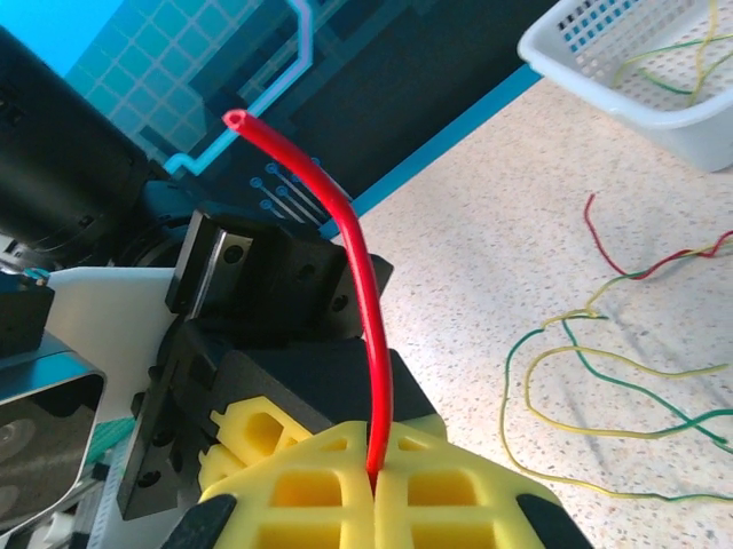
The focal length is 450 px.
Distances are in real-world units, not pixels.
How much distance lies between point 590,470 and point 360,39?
1.880 ft

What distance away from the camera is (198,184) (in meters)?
0.70

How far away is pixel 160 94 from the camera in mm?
614

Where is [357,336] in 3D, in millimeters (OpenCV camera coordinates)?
(-4, 21, 161)

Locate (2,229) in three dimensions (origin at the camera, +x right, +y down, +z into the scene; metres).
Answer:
(-0.128, -0.017, 0.155)

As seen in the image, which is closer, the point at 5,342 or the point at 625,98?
the point at 5,342

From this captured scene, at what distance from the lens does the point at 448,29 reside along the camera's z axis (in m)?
0.61

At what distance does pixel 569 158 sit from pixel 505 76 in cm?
25.0

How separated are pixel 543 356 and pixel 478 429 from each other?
8.4cm

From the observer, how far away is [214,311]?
0.432ft

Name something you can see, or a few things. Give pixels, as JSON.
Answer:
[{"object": "red cable", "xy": [349, 229]}]

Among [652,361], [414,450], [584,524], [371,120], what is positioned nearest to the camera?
[414,450]

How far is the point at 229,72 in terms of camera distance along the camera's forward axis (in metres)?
0.61

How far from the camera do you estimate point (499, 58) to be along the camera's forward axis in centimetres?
65.1

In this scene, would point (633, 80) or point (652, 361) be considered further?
point (633, 80)

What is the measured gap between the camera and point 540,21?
474mm

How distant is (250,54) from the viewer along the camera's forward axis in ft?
1.97

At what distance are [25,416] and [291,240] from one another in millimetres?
74
